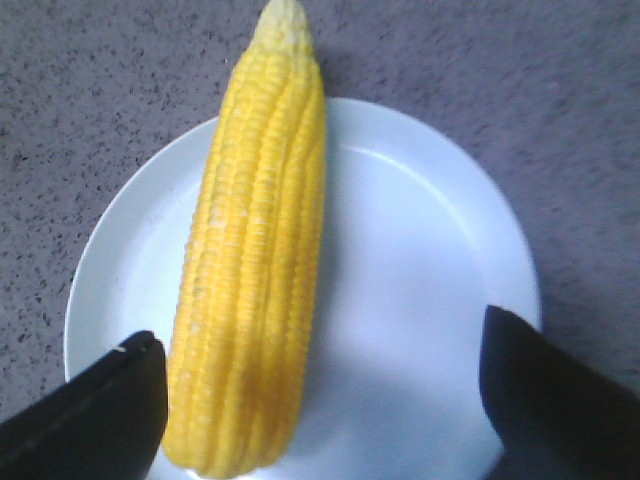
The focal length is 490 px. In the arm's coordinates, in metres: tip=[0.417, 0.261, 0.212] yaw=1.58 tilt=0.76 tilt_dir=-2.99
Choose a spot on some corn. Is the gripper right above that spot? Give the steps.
Corn: pixel (247, 289)
Spot straight below the gripper: (358, 391)
Gap right in the image: about -0.031 m
Gap up in the image: about 0.028 m
Image right, in the arm's axes = (cos(yaw), sin(yaw)) = (cos(1.58), sin(1.58)) = (-0.009, 1.000)
Image up, in the arm's axes = (-sin(yaw), cos(yaw)) = (-1.000, -0.009)
Move = gap right * image right + gap up * image up = -0.031 * (-0.009, 1.000) + 0.028 * (-1.000, -0.009) = (-0.028, -0.031) m
New position = tip + move = (0.417, 0.261) + (-0.028, -0.031) = (0.389, 0.230) m
Length of the move = sqrt((-0.028)^2 + (-0.031)^2) = 0.042 m
Lined up (within 0.02 m)? 0.042 >= 0.02, so no
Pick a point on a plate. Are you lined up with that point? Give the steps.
Plate: pixel (425, 245)
Spot straight below the gripper: (358, 391)
Gap right in the image: about 0.032 m
Gap up in the image: about 0.058 m
Image right, in the arm's axes = (cos(yaw), sin(yaw)) = (cos(1.58), sin(1.58)) = (-0.009, 1.000)
Image up, in the arm's axes = (-sin(yaw), cos(yaw)) = (-1.000, -0.009)
Move = gap right * image right + gap up * image up = 0.032 * (-0.009, 1.000) + 0.058 * (-1.000, -0.009) = (-0.058, 0.031) m
New position = tip + move = (0.417, 0.261) + (-0.058, 0.031) = (0.359, 0.292) m
Length of the move = sqrt((-0.058)^2 + 0.031^2) = 0.066 m
Lined up (within 0.02 m)? 0.066 >= 0.02, so no
